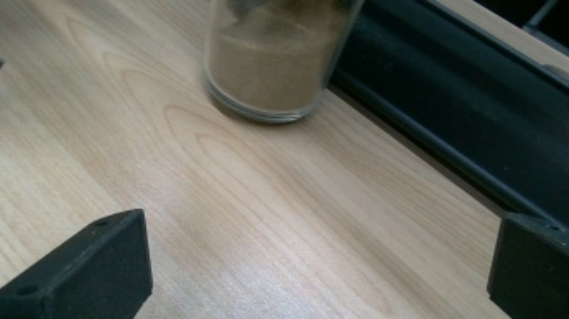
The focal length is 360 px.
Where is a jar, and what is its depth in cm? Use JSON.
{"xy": [277, 38], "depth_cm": 13.6}
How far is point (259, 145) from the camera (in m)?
0.162
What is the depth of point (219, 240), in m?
0.125
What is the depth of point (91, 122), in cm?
14.0
